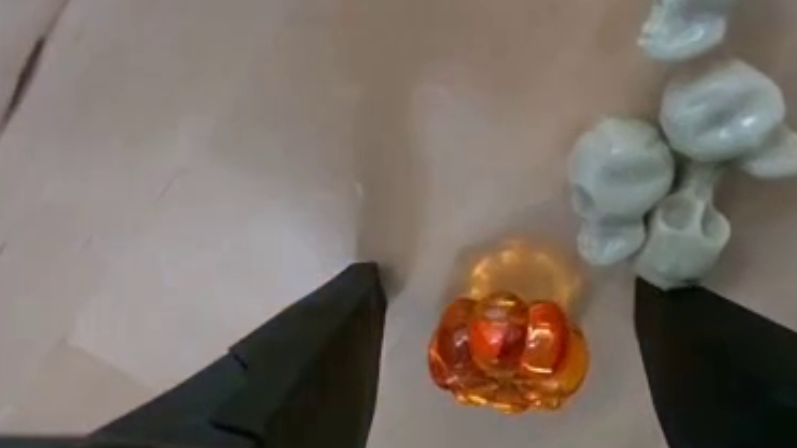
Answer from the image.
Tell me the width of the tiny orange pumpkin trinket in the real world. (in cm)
About 2.3 cm.
